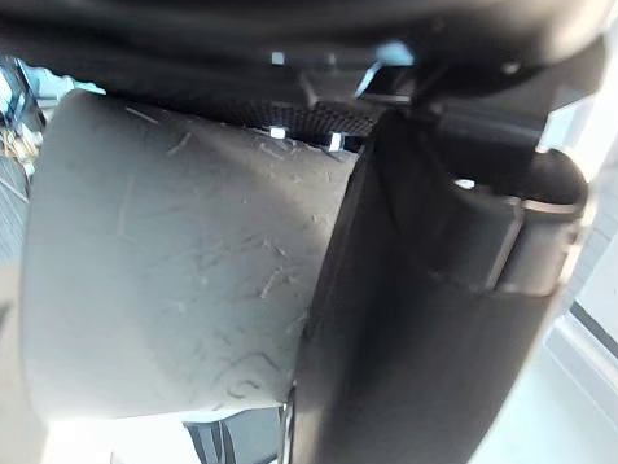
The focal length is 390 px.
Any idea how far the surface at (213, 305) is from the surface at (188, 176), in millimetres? 28 millimetres
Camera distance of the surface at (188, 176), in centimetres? 8.6 centimetres
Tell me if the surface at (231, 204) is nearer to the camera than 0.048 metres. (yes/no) no
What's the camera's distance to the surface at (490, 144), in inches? 2.3 inches
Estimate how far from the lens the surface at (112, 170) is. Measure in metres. 0.082 metres
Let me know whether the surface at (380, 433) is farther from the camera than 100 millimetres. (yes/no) no
